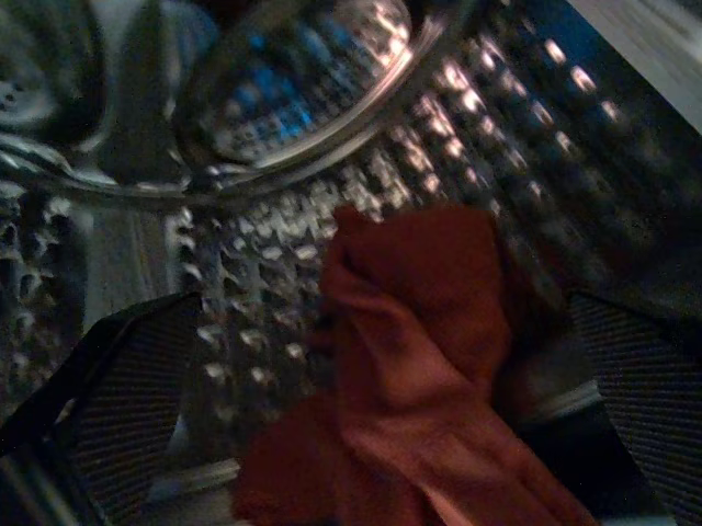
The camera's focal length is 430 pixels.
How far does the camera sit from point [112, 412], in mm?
Somewhere near 67 millimetres.

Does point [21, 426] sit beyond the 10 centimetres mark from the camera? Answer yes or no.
No.

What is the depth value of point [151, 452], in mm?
Maybe 78 millimetres.

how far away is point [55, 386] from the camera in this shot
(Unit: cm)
The camera is 6.4 centimetres from point [55, 386].

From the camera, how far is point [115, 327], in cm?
Around 7.7 centimetres.

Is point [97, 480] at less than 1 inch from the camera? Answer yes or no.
No.

